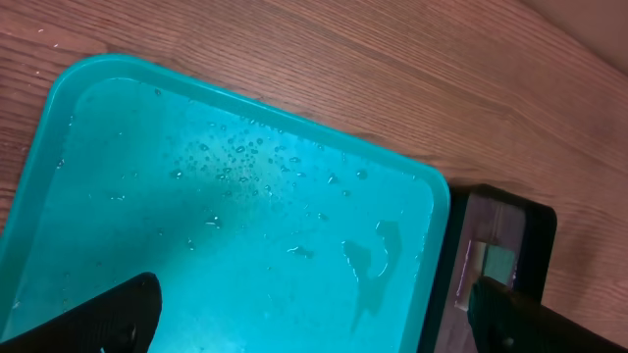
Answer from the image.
camera to the surface at (329, 123) distance pls
Answer in mm. Just the number.
341
Is the surface at (335, 240) further away from the camera than the surface at (42, 77)? Reply YES or NO.
YES
How far away does the surface at (298, 331) sit from the point where this was shot (mm)? Just the number.
333
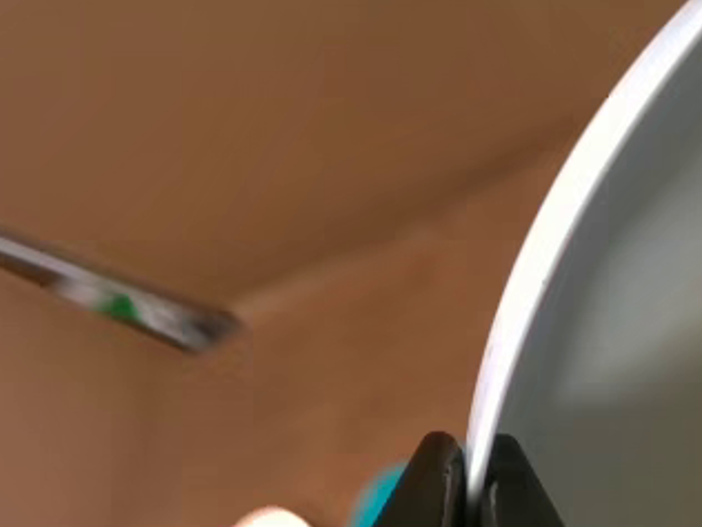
camera to the surface at (549, 476) distance pls
Answer in mm. Just the number.
101
Is the surface at (594, 170) further away from the camera than the surface at (289, 118)? Reply YES or NO.
NO
How far away does the surface at (41, 74) sit from the point where this was shot (mm)? Just the number.
639
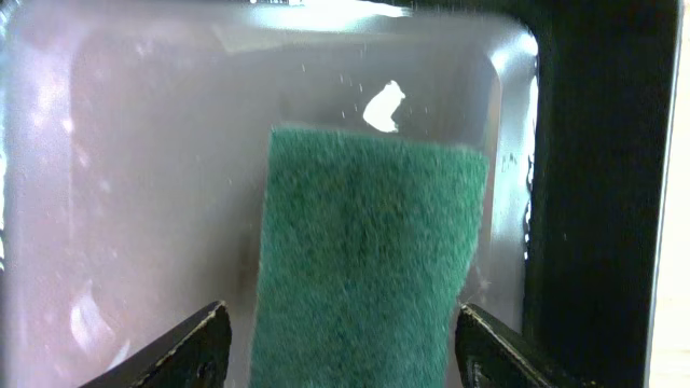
camera to the surface at (281, 106) distance pls
Answer in mm. Just the number.
112
How far away does the surface at (581, 157) sit from the point where this was shot (mm)? Just the number.
97
